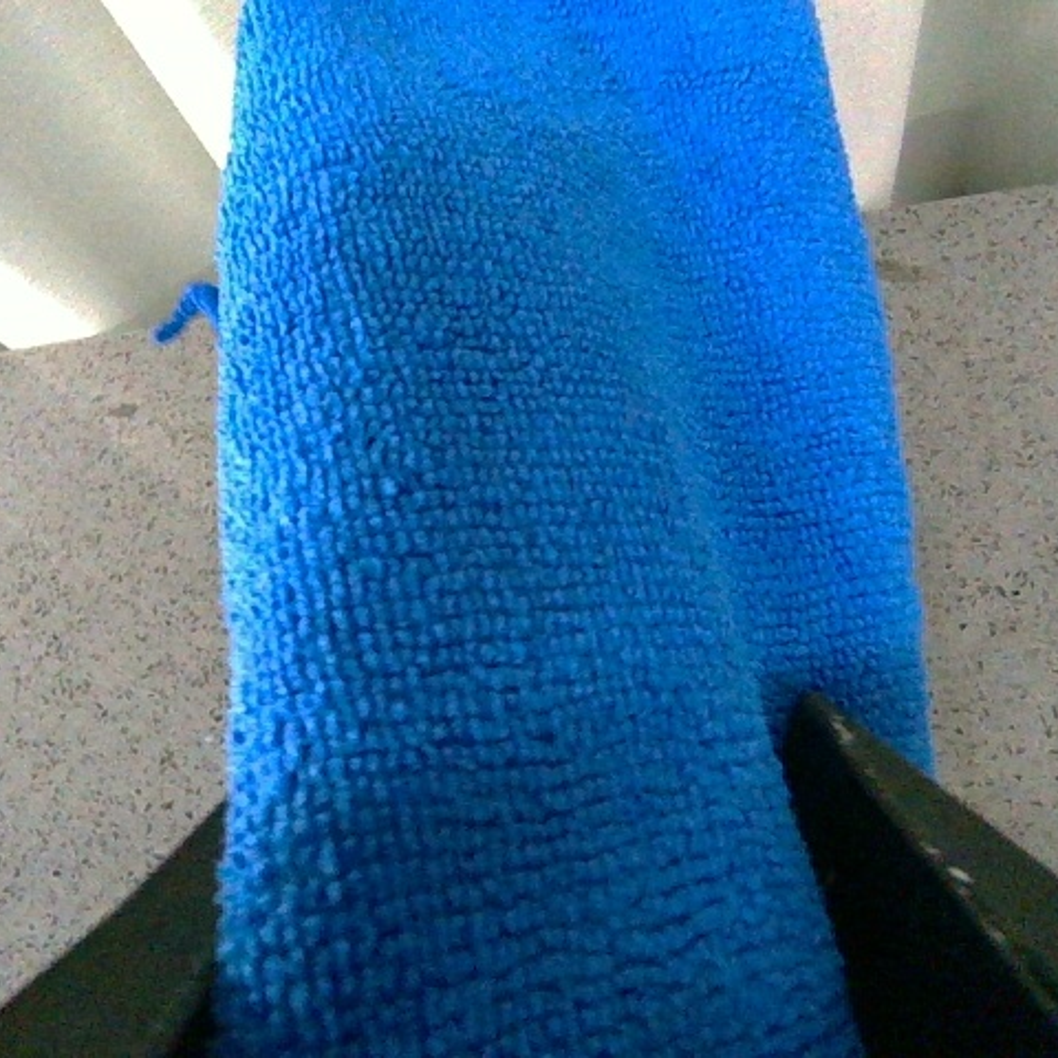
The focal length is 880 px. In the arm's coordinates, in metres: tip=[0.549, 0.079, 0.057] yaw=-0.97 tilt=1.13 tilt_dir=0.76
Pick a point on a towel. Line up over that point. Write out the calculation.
Towel: at (527, 554)
Spot straight below the gripper: (558, 726)
Gap right in the picture ≈ 0.005 m (as if seen from straight overhead; perspective puts the point's pixel left of the landing spot)
Gap up in the picture ≈ 0.002 m
Picture right, in the arm's axes = (cos(yaw), sin(yaw)) = (cos(-0.97), sin(-0.97)) = (0.565, -0.825)
Picture up, in the arm's axes = (-sin(yaw), cos(yaw)) = (0.825, 0.565)
Move = gap right × picture right + gap up × picture up = 0.005 × (0.565, -0.825) + 0.002 × (0.825, 0.565) = (0.004, -0.003) m
New position = tip + move = (0.549, 0.079) + (0.004, -0.003) = (0.553, 0.076) m
Distance to move = √(0.004² + (-0.003)²) = 0.005 m
Lined up already (within 0.02 m)? 0.005 < 0.02, so yes
